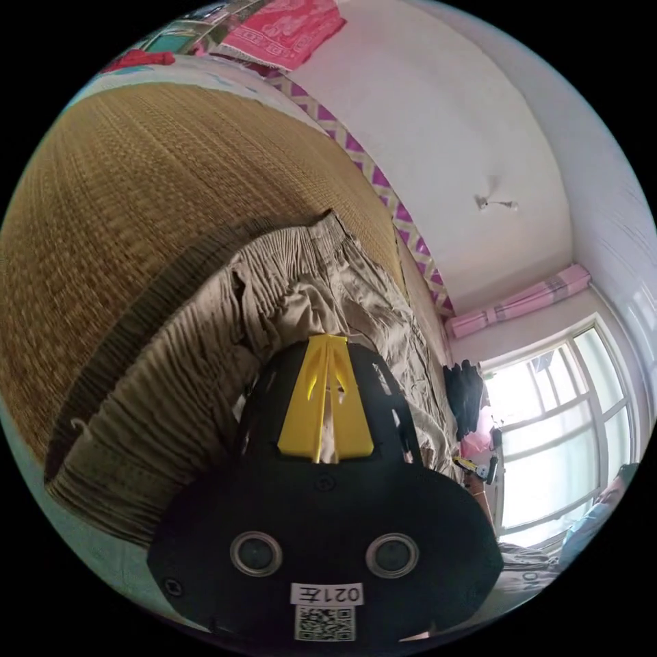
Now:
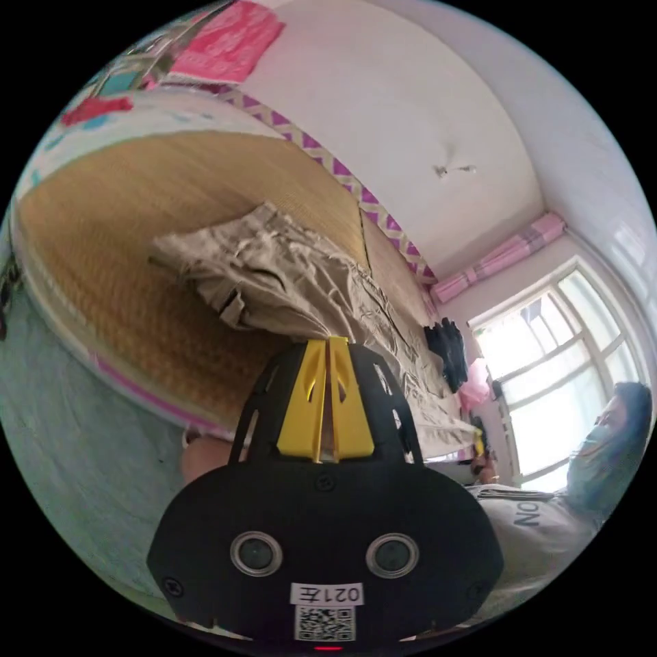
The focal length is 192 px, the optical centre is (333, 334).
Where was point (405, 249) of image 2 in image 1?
[430, 276]
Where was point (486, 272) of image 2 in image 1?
[507, 314]
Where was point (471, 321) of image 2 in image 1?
[483, 363]
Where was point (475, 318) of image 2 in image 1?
[487, 360]
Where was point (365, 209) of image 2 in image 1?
[397, 226]
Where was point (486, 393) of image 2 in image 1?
[487, 443]
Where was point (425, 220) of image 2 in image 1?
[456, 251]
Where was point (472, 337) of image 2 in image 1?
[481, 379]
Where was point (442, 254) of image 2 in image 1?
[465, 288]
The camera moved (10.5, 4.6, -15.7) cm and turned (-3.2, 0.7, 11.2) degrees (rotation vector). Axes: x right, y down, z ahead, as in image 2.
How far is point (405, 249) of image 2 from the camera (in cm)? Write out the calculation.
In image 1: (430, 276)
Lens distortion: too large to triangulate
Depth by eye ≈ 299.4 cm
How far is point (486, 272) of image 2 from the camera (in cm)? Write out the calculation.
In image 1: (507, 314)
Lens distortion: too large to triangulate
Depth by eye ≈ 258.9 cm
